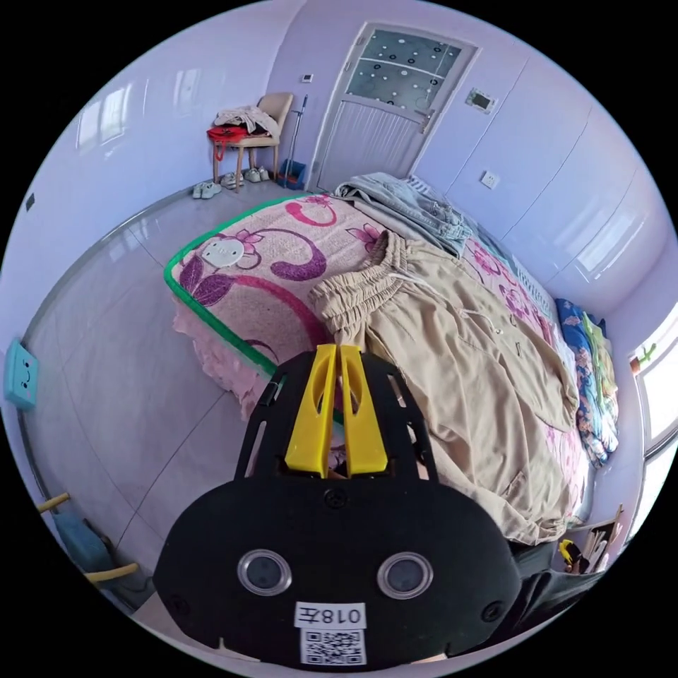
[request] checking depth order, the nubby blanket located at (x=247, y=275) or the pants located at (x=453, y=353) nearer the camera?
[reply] the nubby blanket
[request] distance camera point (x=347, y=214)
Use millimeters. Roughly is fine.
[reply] 511 millimetres
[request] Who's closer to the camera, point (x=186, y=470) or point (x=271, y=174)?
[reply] point (x=186, y=470)
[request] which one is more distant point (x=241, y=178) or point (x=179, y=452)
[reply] point (x=241, y=178)
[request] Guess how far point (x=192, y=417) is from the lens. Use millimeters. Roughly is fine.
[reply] 724 millimetres
